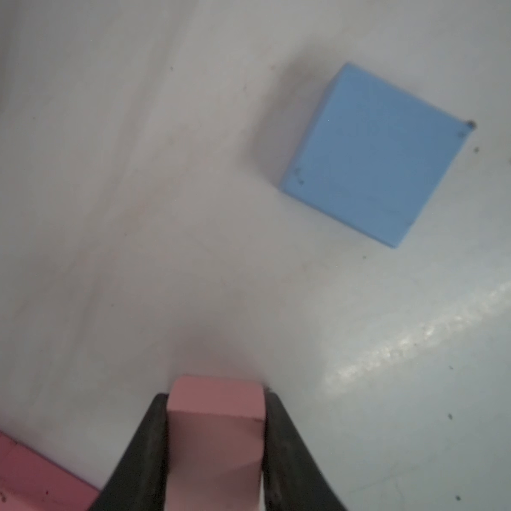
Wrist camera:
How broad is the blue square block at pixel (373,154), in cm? Roughly 3.1 cm
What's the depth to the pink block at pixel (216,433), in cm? Roughly 8.4 cm
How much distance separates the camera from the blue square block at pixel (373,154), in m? Roughly 0.064 m
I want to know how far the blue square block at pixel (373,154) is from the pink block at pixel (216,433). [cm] Roughly 8.1 cm
